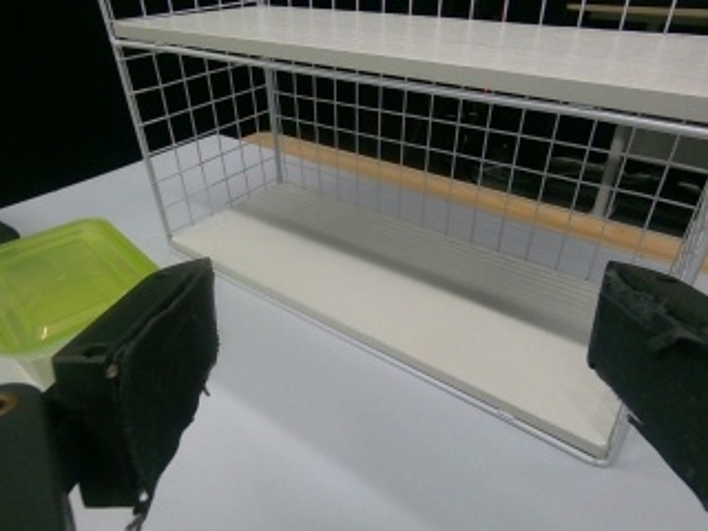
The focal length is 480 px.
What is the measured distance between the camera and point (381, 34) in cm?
30.7

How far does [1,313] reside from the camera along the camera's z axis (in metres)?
0.339

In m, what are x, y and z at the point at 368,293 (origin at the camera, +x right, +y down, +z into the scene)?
(0.012, 0.022, 0.382)

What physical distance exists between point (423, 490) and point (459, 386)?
7.2cm

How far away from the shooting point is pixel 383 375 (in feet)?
1.078

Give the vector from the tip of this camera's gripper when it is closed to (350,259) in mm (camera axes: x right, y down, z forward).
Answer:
(-12, -13, 308)

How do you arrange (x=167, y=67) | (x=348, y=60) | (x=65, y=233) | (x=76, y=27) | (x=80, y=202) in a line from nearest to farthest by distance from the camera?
(x=348, y=60)
(x=65, y=233)
(x=80, y=202)
(x=76, y=27)
(x=167, y=67)

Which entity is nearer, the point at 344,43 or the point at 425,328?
the point at 344,43

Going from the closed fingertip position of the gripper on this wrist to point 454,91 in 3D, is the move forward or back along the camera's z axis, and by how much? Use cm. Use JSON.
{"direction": "forward", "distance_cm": 12.1}

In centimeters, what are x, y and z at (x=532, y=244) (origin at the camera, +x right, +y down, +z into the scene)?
(16.5, -1.9, 44.5)

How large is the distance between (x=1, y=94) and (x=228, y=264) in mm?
600

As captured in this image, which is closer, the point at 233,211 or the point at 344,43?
the point at 344,43

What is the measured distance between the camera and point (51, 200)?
1.825ft

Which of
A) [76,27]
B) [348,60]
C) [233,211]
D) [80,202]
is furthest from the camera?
[76,27]

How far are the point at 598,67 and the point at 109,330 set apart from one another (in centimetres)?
23.5

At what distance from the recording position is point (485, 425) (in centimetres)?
29.4

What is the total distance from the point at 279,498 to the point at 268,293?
175 millimetres

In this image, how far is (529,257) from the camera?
42.5 cm

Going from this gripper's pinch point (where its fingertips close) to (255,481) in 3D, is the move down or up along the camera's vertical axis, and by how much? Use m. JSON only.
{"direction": "down", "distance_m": 0.111}

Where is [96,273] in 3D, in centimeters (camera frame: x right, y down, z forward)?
(-22.2, 0.7, 41.2)

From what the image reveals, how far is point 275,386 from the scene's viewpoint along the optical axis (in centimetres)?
32.2

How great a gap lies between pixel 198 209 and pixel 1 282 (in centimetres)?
20.4

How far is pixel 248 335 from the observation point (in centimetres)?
36.4

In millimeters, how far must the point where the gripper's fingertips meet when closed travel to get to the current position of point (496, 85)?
151

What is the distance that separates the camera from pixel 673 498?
0.253m

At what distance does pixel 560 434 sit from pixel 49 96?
880 millimetres

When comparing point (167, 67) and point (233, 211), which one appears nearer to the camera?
point (233, 211)
